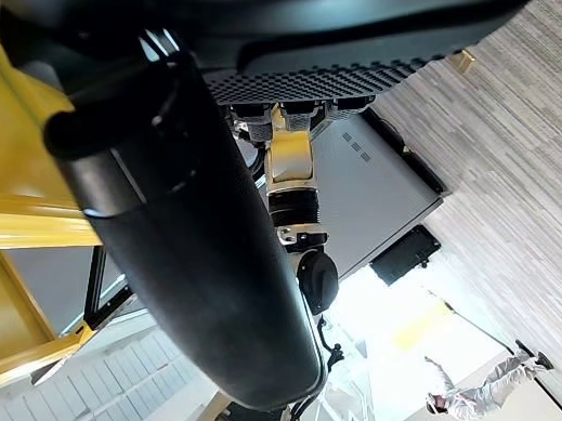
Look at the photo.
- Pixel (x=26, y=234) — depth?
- 306 mm
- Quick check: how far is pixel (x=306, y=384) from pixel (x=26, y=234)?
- 335 mm
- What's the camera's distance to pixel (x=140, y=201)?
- 51 mm
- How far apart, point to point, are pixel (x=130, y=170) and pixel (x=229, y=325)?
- 36 mm
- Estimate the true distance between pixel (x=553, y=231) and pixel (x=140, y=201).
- 1919 mm
